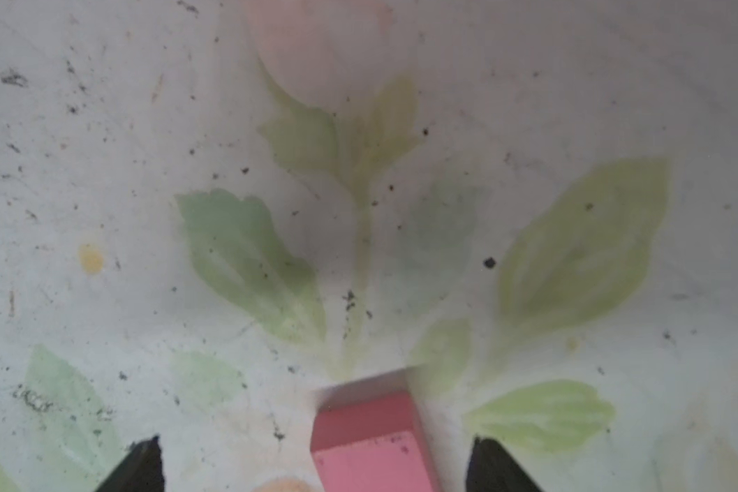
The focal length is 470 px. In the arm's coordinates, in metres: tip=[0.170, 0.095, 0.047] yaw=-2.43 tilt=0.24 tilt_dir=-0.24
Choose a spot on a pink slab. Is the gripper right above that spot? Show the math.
Pink slab: at (368, 446)
Going straight down, the gripper lands at: (331, 348)
Offset right in the picture ≈ 0.011 m
Offset up in the picture ≈ -0.018 m
Picture right, in the arm's axes = (cos(yaw), sin(yaw)) = (cos(-2.43), sin(-2.43)) = (-0.757, -0.653)
Picture up, in the arm's axes = (-sin(yaw), cos(yaw)) = (0.653, -0.757)
Move = offset right · picture right + offset up · picture up = 0.011 · (-0.757, -0.653) + (-0.018) · (0.653, -0.757) = (-0.020, 0.006) m
Goal = tip + move = (0.170, 0.095) + (-0.020, 0.006) = (0.150, 0.101) m
Length of the move = √((-0.020)² + 0.006²) = 0.021 m
Lined up (within 0.02 m)? 0.021 ≥ 0.02, so no
